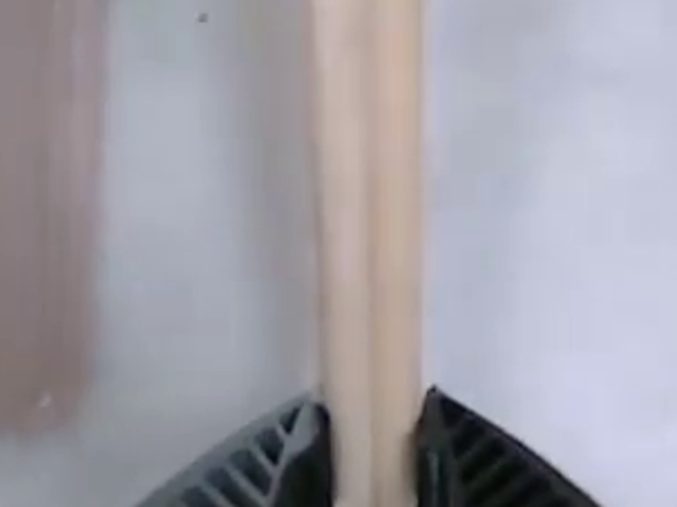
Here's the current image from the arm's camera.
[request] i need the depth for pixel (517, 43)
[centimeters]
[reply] about 13.0 centimeters
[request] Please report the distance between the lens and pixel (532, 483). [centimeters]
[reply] about 11.1 centimeters
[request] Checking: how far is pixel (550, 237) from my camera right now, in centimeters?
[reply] about 13.8 centimeters
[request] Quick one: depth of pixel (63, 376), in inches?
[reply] about 6.2 inches
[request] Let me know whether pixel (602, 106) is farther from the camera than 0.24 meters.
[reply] no
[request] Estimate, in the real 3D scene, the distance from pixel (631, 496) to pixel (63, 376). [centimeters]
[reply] about 8.7 centimeters
